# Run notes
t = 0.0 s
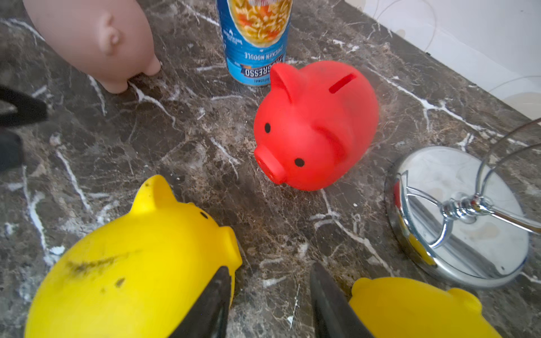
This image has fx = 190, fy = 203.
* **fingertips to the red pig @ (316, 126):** 3.1 cm right, 5.4 cm up, 6.7 cm forward
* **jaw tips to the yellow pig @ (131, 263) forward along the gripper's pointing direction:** 0.7 cm
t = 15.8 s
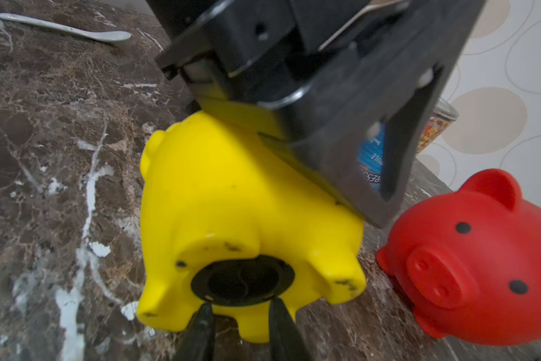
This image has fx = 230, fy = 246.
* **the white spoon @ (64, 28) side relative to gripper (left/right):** left
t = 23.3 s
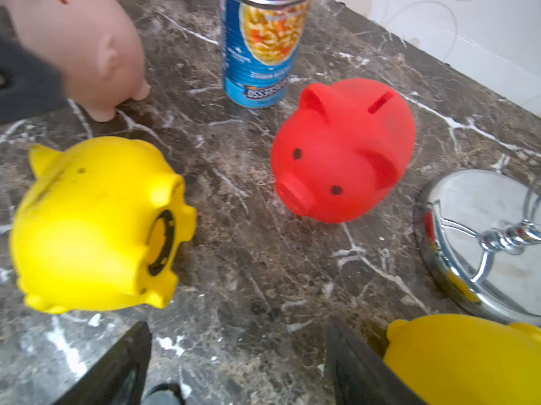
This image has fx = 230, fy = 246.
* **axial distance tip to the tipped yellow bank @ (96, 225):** 4.3 cm
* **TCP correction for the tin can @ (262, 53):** 2.2 cm right, 10.9 cm up
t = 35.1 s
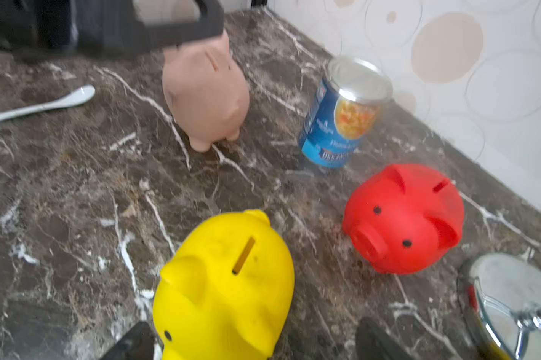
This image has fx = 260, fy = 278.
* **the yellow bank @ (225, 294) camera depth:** 16.2 cm
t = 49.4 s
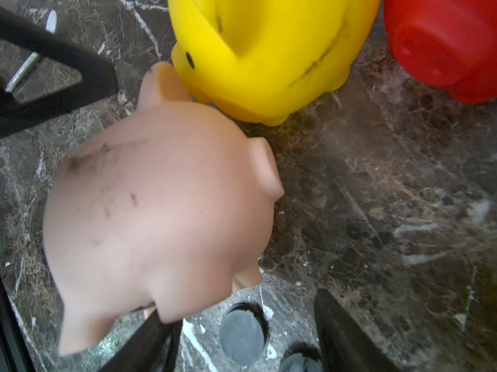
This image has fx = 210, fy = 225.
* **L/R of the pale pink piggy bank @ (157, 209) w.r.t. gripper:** left
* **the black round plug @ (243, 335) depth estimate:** 14.3 cm
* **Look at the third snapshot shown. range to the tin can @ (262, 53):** 21.8 cm
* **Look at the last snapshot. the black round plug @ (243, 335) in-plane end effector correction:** 0.4 cm left, 6.2 cm down
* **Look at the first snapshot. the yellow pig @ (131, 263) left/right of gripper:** left
